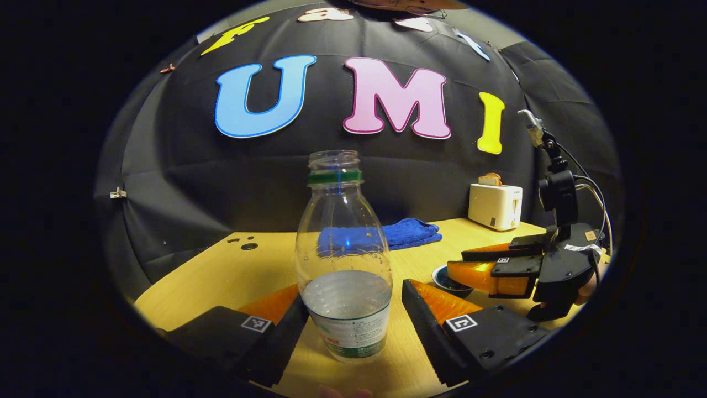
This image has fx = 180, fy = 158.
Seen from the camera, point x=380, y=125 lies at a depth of 45.2 cm.
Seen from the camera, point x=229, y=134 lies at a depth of 37.0 cm.
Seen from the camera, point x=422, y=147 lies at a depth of 50.6 cm.
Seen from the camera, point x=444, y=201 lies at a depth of 59.6 cm.
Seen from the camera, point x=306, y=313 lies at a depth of 10.9 cm.
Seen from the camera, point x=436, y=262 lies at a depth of 33.2 cm.
